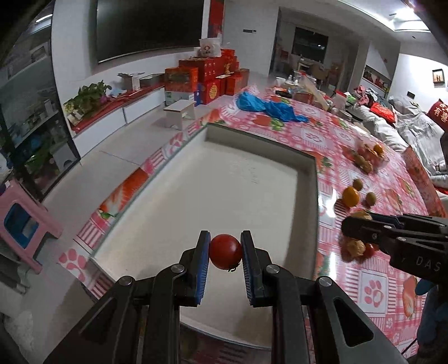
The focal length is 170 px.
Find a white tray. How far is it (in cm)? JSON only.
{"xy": [231, 181], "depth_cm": 25.8}
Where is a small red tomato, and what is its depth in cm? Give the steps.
Location: (224, 249)
Endpoints: (221, 269), (229, 234)
Size in pixels = sqrt((229 - 221)**2 + (269 - 234)**2) = 36 px
Real size ~ 2.4 cm
Distance = focal length * real size / size in pixels = 170 * 2.4 / 36 = 11.3 cm
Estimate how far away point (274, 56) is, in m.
3.634
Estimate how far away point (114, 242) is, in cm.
15.7
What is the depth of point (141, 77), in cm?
148.1
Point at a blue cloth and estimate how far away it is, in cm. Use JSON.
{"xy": [248, 102], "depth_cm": 45.0}
